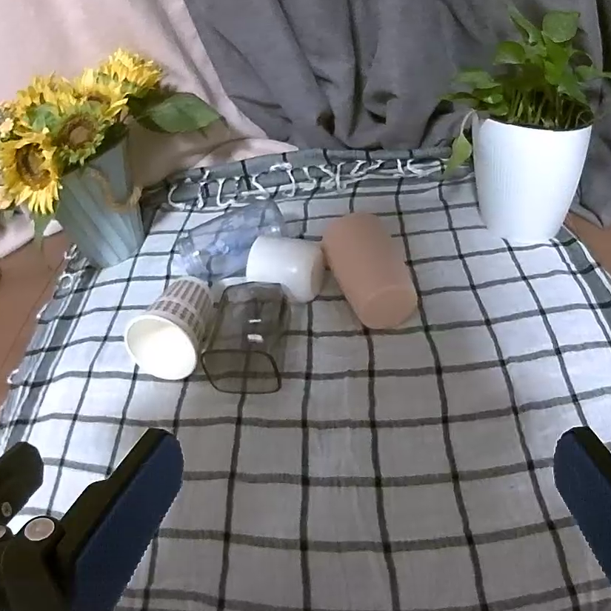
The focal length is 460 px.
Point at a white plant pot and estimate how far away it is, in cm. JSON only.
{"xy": [527, 171], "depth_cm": 46.4}
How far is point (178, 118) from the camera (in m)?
0.53
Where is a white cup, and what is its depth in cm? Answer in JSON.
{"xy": [284, 261], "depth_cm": 45.1}
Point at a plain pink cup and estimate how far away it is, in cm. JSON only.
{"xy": [362, 255], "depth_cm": 44.6}
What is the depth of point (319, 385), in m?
0.41
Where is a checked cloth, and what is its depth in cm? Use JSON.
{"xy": [370, 522], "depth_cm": 30.7}
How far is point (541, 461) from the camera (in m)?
0.33
